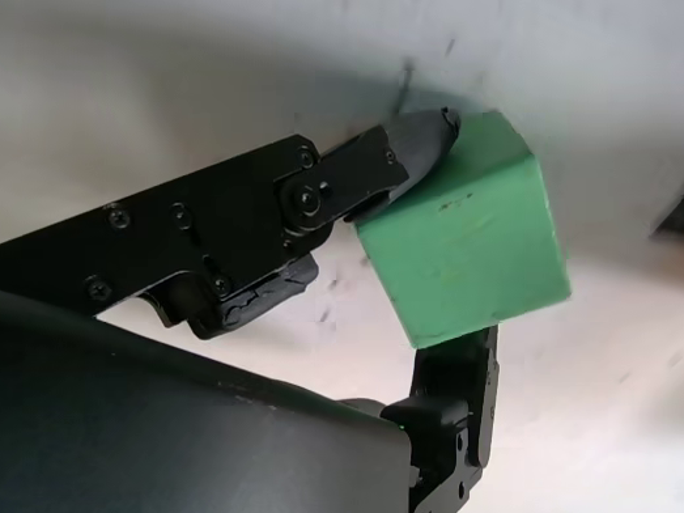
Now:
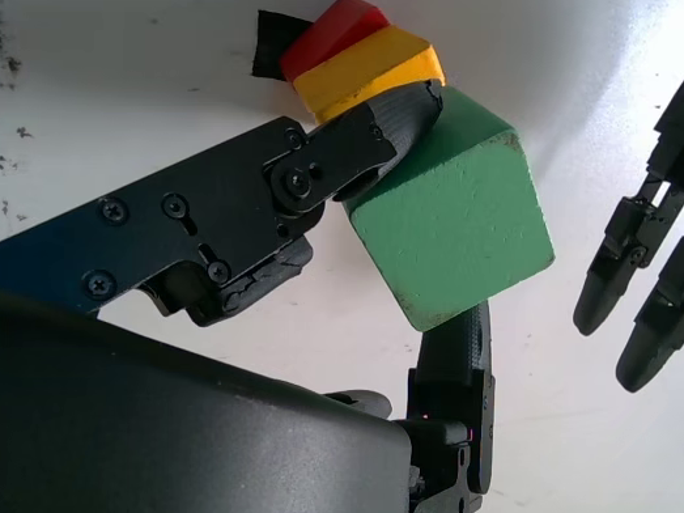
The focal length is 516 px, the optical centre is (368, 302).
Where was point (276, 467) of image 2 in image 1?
moved
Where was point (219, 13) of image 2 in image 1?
[641, 172]
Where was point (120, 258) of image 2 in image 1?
on the gripper
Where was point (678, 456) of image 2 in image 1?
out of view
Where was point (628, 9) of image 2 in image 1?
out of view
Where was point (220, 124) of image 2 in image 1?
[581, 279]
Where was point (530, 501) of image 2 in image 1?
out of view
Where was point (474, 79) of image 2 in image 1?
out of view
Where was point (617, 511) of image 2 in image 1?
out of view
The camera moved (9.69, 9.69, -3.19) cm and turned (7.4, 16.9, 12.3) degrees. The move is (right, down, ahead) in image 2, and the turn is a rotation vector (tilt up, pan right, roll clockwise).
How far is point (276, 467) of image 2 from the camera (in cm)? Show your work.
In image 1: it moved, so can't triangulate
Depth by eye ≈ 6.9 cm
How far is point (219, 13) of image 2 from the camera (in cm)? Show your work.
In image 1: (641, 172)
Lens distortion: small
Without the rotation = (641, 172) rotated by (-7.4, -16.9, -12.3) degrees = (442, 216)
Shift in x = 442 - 219 = 223 px
Pixels from centre = 442 - 368 = 74 px
Depth = (focal length · move right - pixels from centre · move ahead) / shift = (516 · 9.69 - 74 · (-3.19)) / 223 = (5000.04 - (-236.06)) / 223 = 5236.1 / 223 = 23.5 cm
